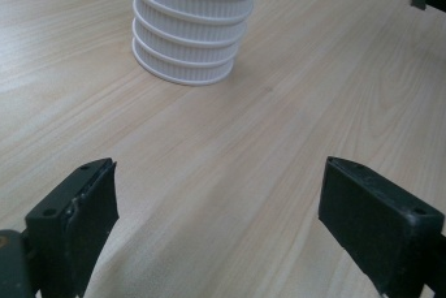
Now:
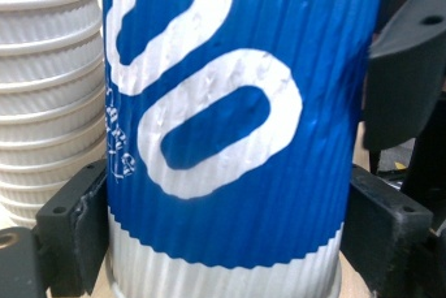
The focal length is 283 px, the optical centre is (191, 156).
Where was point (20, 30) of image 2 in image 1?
out of view
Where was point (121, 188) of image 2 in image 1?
moved
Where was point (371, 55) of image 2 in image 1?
out of view
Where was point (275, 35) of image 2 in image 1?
out of view
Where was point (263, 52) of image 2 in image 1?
out of view
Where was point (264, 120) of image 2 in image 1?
out of view
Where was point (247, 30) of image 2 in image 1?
out of view
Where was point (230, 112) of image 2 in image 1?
out of view
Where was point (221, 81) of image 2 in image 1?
out of view
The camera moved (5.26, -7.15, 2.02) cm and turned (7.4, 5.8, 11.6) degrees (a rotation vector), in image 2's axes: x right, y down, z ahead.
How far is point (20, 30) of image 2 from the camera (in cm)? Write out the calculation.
Same point in image 1: out of view, so can't triangulate
Depth ≈ 9.8 cm
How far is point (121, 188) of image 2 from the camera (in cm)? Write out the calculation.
Same point in image 1: it moved, so can't triangulate
Depth ≈ 6.3 cm
